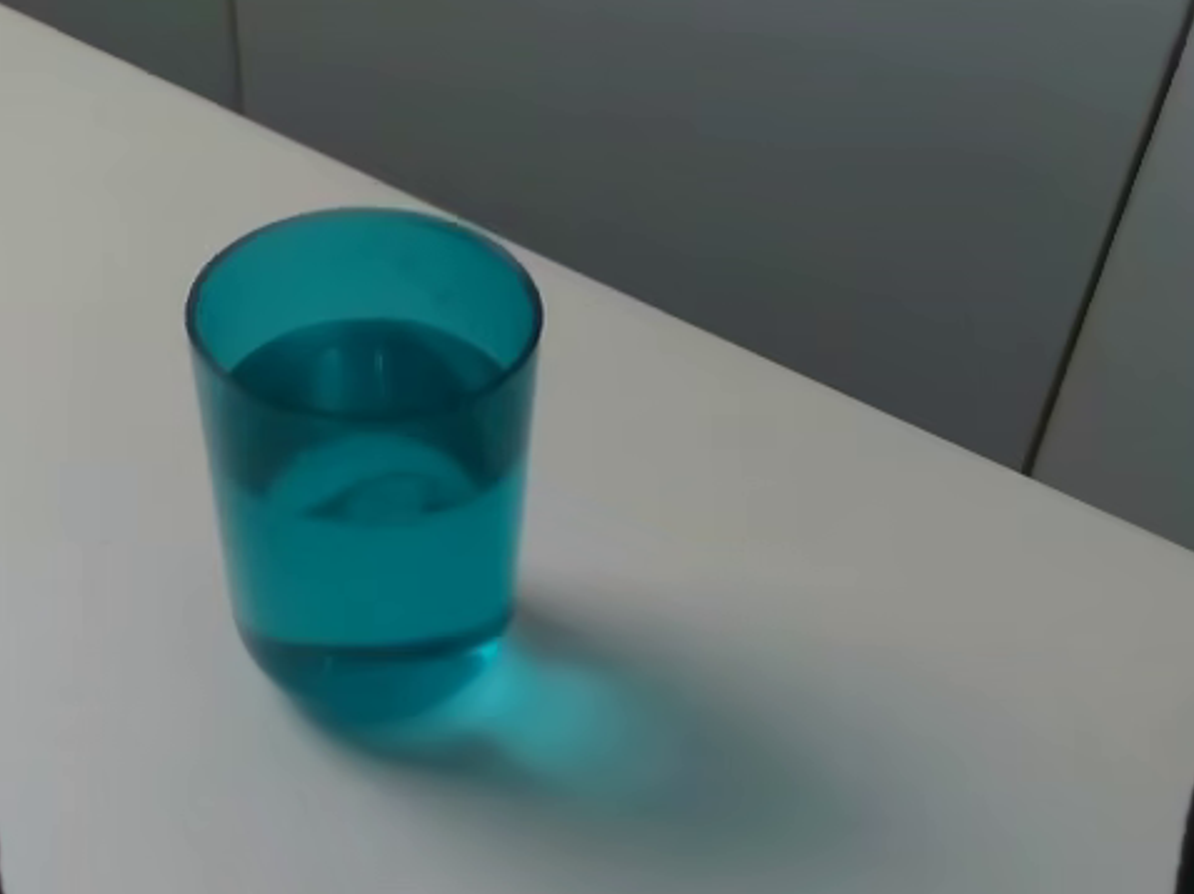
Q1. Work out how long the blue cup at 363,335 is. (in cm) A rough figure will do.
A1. about 11 centimetres

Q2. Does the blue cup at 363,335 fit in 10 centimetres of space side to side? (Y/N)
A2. Y

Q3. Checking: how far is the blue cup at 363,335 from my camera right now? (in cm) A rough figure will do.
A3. about 33 centimetres

